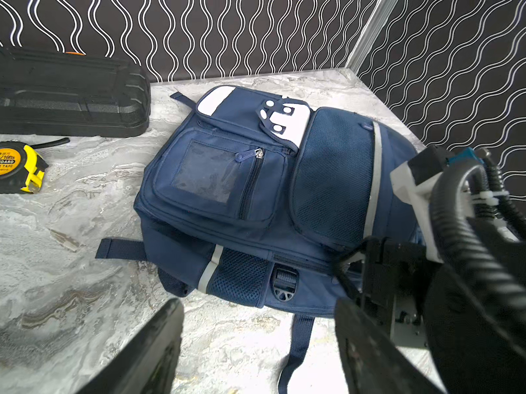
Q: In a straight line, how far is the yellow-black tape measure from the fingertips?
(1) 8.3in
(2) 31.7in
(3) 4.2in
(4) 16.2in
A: (4)
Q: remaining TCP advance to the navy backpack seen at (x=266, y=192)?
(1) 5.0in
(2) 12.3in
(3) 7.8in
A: (3)
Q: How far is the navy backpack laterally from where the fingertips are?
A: right 0.2in
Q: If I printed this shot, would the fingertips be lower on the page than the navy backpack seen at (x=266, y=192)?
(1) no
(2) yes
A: (2)
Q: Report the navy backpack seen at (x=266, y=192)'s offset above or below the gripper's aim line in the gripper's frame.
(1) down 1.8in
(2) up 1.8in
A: (1)
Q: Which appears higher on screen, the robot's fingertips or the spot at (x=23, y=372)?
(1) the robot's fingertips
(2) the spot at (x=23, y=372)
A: (1)
